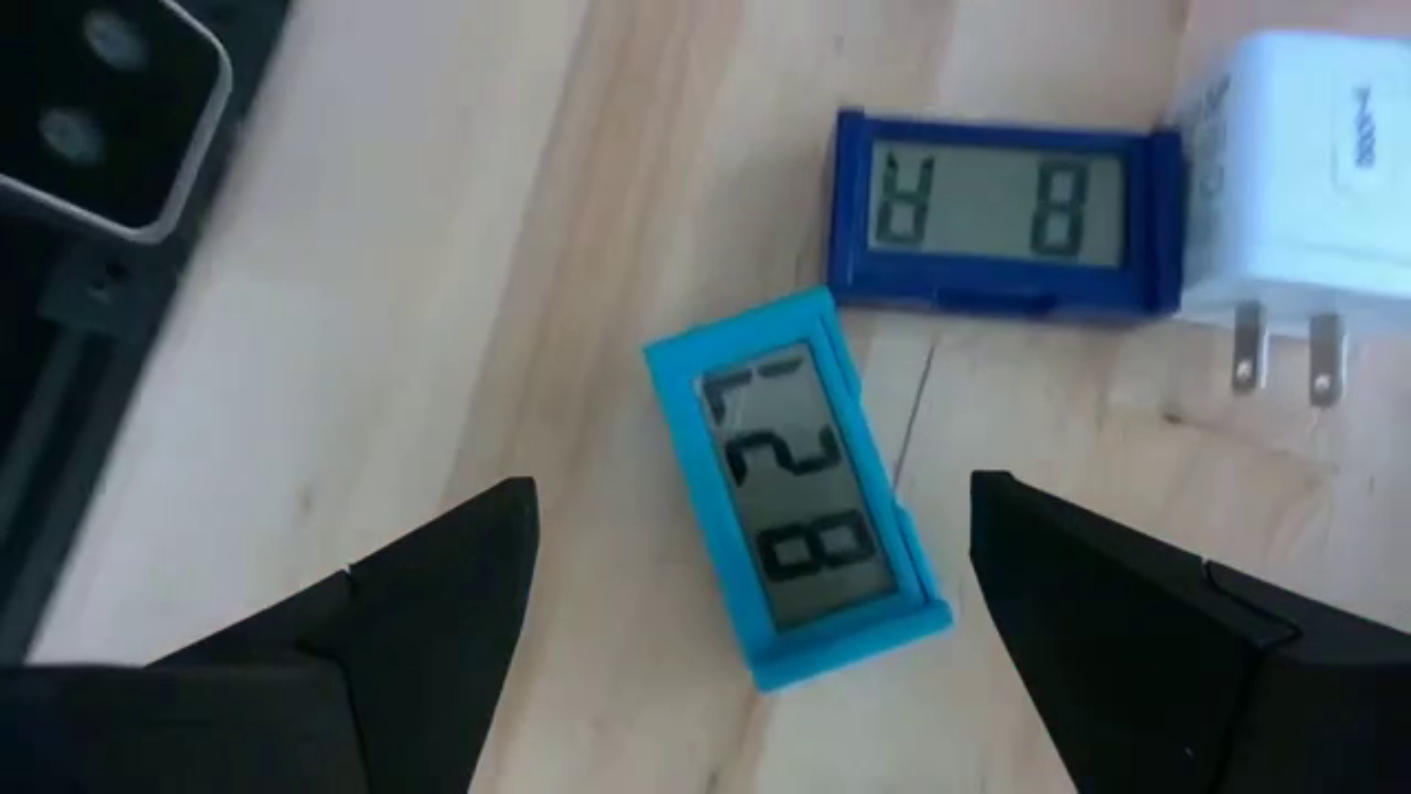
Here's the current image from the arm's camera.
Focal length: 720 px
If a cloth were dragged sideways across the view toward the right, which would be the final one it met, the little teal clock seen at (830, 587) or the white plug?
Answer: The white plug
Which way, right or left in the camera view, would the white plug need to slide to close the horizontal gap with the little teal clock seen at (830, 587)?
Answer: Left
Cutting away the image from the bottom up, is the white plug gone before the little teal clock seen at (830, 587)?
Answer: No
